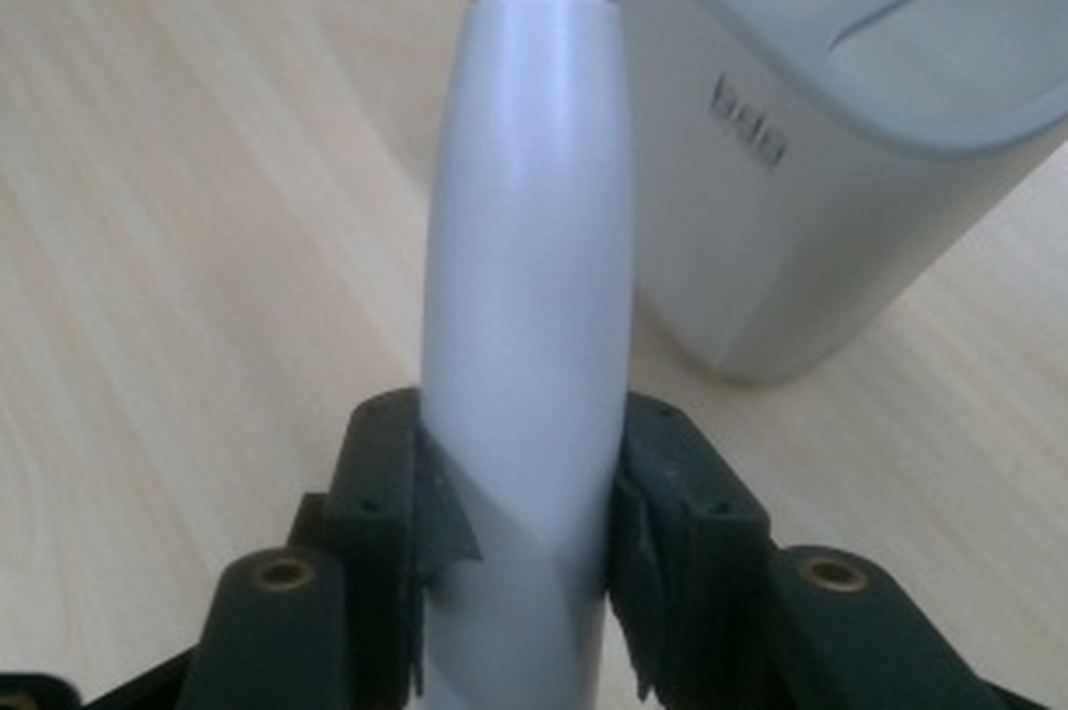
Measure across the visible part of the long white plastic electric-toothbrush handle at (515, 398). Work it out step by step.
Physical span ≈ 2.4 cm
Endpoints: (421, 393), (620, 404)
Span in pixels = sqrt((620 - 421)^2 + (404 - 393)^2) = 199 px
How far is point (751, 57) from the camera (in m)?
0.142
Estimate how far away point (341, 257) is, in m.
0.258
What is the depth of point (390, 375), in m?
0.241
